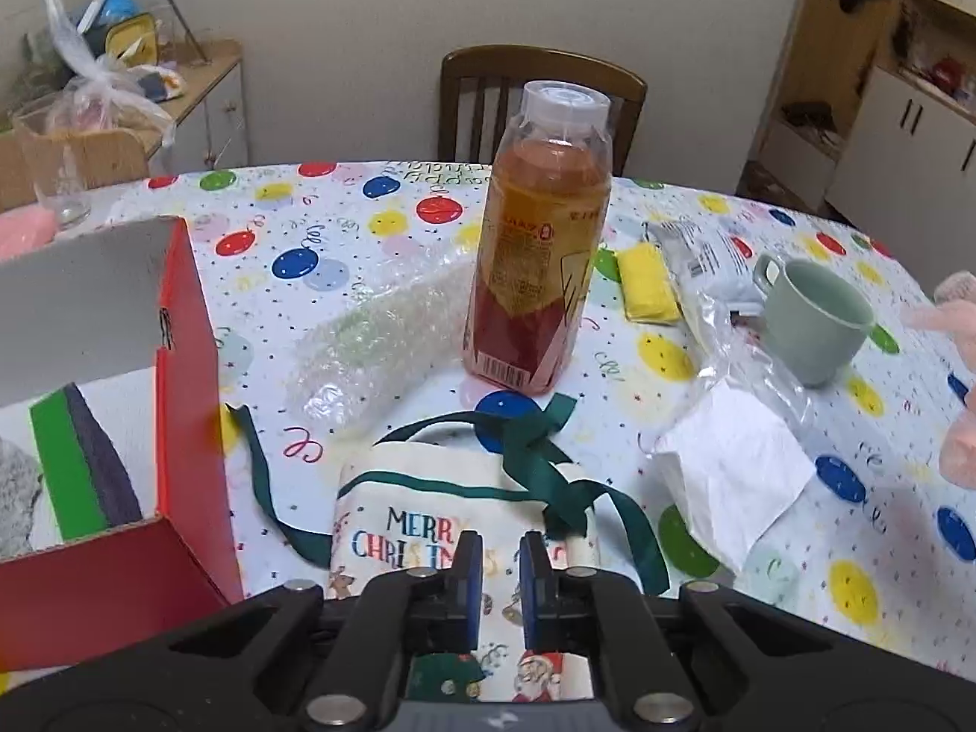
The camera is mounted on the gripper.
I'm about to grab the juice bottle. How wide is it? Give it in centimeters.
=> Somewhere near 6.5 cm.
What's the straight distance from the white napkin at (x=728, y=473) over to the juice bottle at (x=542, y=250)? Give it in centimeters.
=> Roughly 16.4 cm in a straight line.
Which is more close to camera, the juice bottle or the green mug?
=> It's the juice bottle.
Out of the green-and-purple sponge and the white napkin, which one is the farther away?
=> The white napkin is the more distant one.
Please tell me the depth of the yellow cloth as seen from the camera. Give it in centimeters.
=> The depth is 44.4 cm.
